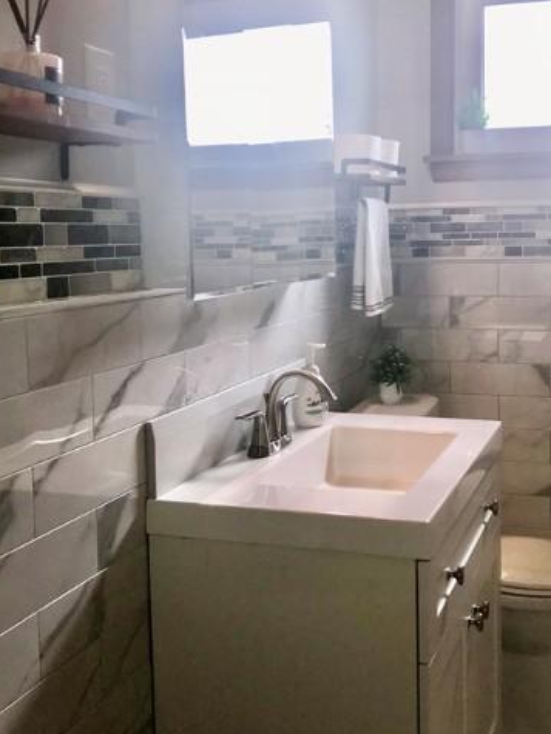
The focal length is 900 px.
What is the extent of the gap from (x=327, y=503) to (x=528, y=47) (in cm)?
202

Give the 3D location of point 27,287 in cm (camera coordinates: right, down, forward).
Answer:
(-36, -12, 135)

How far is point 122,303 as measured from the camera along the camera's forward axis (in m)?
1.56

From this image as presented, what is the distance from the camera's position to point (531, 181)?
291cm

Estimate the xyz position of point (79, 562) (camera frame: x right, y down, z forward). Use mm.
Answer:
(-313, 312, 1491)

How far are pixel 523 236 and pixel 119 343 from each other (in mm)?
1781

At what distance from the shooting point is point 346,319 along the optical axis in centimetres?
279

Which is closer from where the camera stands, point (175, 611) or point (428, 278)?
point (175, 611)

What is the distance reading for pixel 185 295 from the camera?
177cm

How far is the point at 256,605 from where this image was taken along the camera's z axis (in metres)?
1.62

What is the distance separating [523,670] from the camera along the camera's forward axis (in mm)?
2522

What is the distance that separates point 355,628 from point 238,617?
216 mm

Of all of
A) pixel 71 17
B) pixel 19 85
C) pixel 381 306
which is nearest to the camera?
pixel 19 85

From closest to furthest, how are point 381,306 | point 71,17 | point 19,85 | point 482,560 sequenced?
point 19,85 → point 71,17 → point 482,560 → point 381,306

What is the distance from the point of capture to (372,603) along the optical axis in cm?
155

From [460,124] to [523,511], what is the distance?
1.33 metres

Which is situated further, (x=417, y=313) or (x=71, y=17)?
(x=417, y=313)

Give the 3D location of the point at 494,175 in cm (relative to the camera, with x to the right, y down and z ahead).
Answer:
(73, -64, 295)

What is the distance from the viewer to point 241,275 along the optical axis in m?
1.99

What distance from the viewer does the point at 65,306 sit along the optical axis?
1.40 metres

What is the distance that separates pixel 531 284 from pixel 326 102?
3.08ft

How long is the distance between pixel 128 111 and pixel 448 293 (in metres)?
1.78

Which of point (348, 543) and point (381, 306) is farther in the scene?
point (381, 306)
